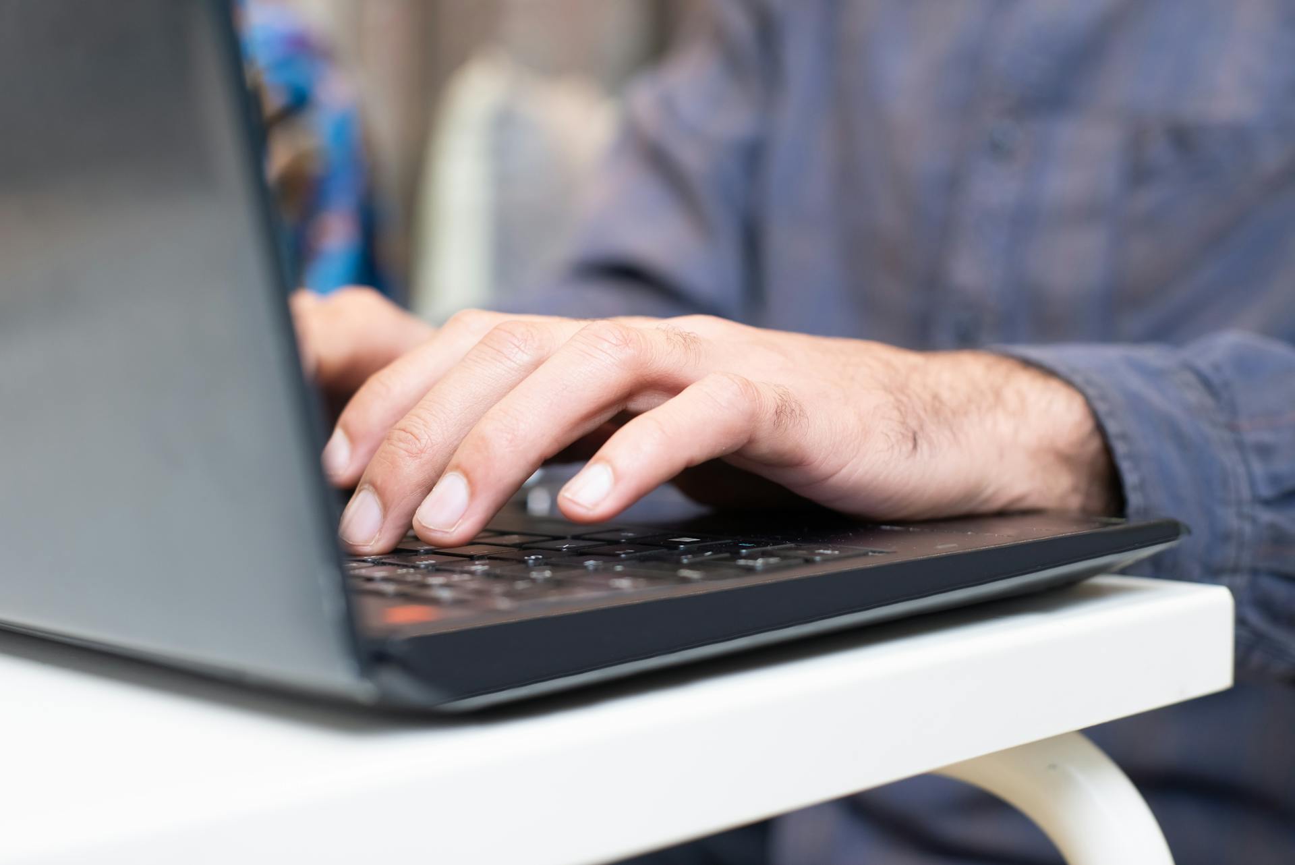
Depth to the shirt cuff, please.
approx. 17.1 inches

Estimate, in the real 3D scene, the distance from the shirt cuff seen at (1165, 448) to the laptop keyboard seen at (571, 567).
approx. 7.4 inches

Give the 3D distance separating the spot at pixel (692, 430) and the spot at pixel (584, 654).
approx. 2.9 inches

Figure out whether the spot at pixel (584, 654) or the laptop keyboard is nearer the camera.
the spot at pixel (584, 654)

Estimate depth: the spot at pixel (692, 430).
approx. 13.6 inches

